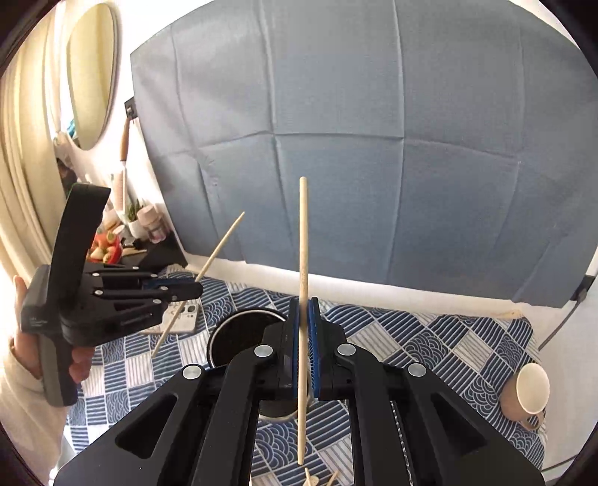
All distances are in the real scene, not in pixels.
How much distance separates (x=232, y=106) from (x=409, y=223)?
369 millimetres

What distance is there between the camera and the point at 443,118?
0.241 m

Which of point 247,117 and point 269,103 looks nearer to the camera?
point 269,103

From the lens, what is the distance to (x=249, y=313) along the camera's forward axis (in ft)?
0.871

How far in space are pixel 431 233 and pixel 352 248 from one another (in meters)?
0.155

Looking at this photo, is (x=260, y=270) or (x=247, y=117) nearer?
(x=247, y=117)

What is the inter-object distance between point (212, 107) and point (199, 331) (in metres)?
0.441

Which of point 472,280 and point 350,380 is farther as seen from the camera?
point 472,280

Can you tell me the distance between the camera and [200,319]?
0.447 meters

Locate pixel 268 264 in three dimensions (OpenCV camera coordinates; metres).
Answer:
(-0.072, 0.039, 0.554)

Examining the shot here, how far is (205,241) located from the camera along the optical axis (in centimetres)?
58.9

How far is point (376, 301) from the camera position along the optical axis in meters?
0.453

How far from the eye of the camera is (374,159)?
12.58 inches

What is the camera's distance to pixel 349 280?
0.494m

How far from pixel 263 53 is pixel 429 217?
1.263 feet

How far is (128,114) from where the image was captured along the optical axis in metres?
0.411

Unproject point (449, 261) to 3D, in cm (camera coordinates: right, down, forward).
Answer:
(29.0, 2.5, 37.2)

